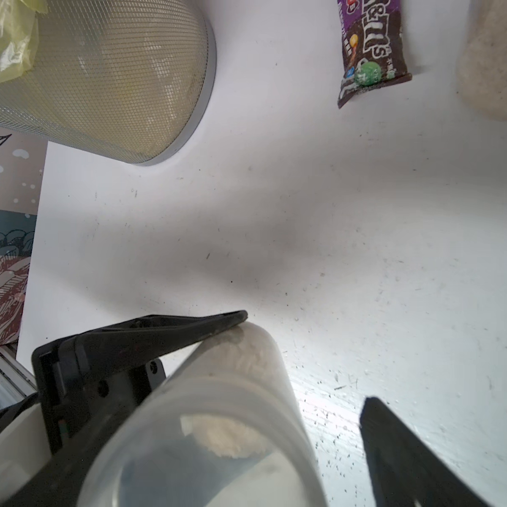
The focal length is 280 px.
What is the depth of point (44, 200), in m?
0.553
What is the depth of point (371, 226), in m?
0.252
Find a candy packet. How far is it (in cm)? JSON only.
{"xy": [375, 67], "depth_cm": 23.6}
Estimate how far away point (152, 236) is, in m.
0.393
